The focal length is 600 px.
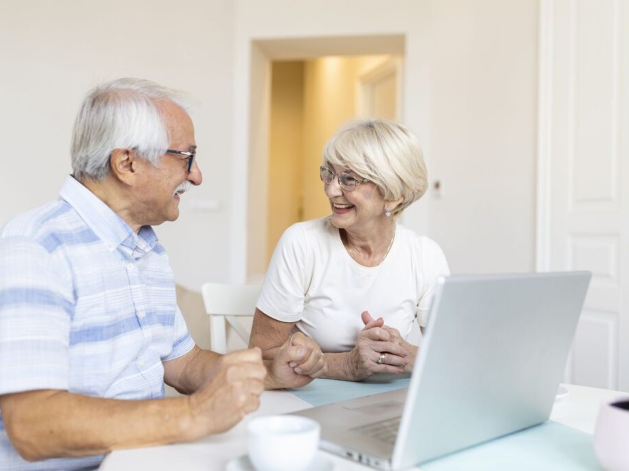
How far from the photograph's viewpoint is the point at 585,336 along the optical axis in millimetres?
2956

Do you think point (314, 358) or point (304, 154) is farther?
point (304, 154)

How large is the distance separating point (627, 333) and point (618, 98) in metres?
1.06

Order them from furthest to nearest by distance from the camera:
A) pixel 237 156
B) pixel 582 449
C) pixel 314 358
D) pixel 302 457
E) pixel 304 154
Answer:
pixel 304 154
pixel 237 156
pixel 314 358
pixel 582 449
pixel 302 457

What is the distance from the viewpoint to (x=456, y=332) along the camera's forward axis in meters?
0.68

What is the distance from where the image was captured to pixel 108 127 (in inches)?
42.0

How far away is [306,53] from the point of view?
15.4ft

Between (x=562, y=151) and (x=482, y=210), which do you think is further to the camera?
(x=482, y=210)

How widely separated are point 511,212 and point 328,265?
7.22ft

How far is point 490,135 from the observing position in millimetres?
3656

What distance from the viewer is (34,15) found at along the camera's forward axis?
425cm

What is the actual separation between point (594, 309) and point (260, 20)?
2.91 m

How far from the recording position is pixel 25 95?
14.0 ft

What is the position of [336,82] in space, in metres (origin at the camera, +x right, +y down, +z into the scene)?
(0.23, -1.63, 6.41)

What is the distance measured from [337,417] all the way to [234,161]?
3.61 m

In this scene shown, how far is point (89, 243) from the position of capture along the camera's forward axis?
1000 mm

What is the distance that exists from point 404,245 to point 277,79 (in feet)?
23.1

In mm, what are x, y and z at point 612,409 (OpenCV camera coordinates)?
(353, 207, 719)

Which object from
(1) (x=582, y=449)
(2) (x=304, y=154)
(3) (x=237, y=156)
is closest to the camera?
(1) (x=582, y=449)

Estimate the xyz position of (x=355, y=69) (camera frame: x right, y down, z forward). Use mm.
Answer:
(403, -1619, 5869)

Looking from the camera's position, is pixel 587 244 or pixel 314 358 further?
pixel 587 244

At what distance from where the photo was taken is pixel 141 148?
1087 millimetres

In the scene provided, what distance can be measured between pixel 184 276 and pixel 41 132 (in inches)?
56.9
